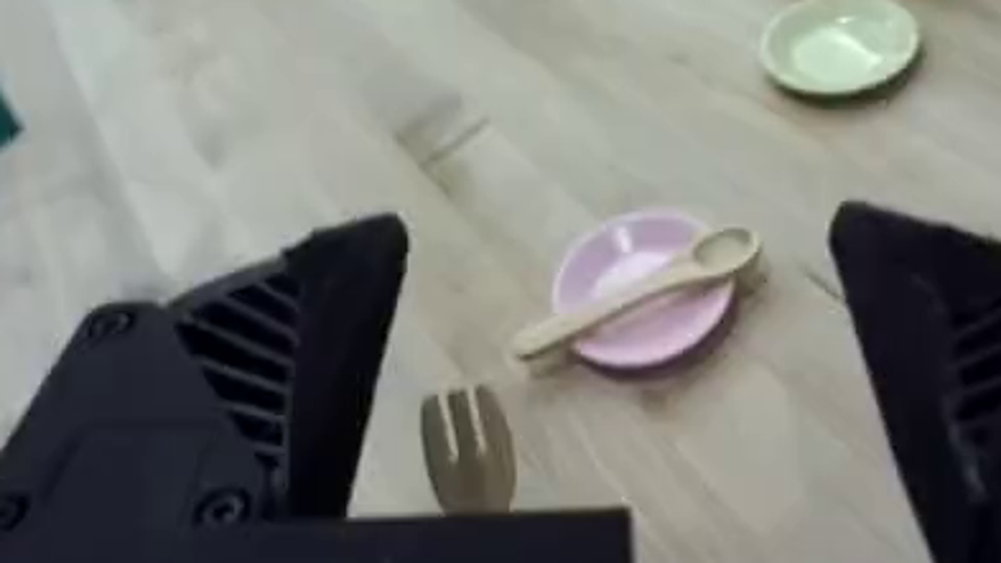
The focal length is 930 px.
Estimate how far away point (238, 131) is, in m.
0.56
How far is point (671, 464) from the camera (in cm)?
34.3
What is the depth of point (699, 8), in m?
0.54
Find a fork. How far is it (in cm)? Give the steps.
Position in the image: (462, 413)
Opposite edges: (426, 460), (513, 444)
Size in the image = √((513 − 426)² + (460 − 444)²) = 88 px
True size ≈ 2.6 cm
Depth = focal length × true size ÷ size in the image = 930 × 2.6 ÷ 88 = 27.5 cm
